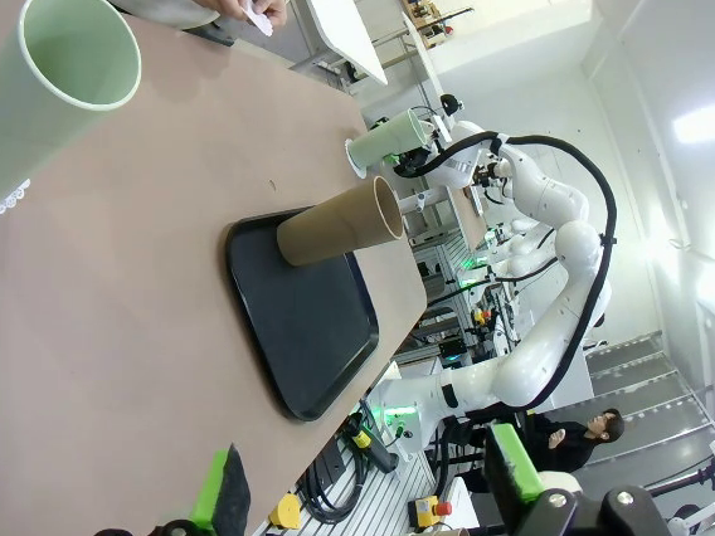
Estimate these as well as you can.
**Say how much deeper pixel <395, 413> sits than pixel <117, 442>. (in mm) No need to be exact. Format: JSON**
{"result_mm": 705}

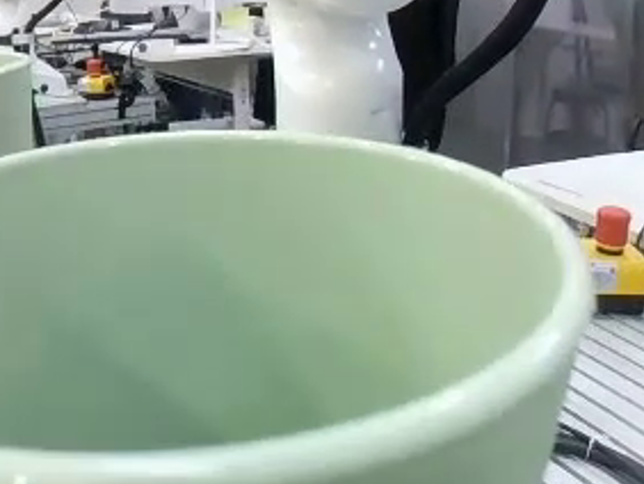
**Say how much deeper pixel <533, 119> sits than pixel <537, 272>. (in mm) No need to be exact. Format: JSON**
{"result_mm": 3160}

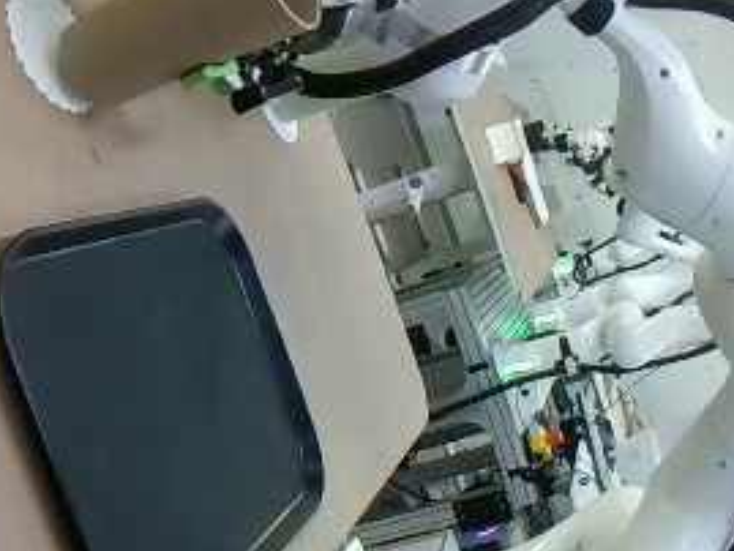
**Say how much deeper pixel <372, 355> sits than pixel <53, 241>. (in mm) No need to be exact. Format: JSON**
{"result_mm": 519}

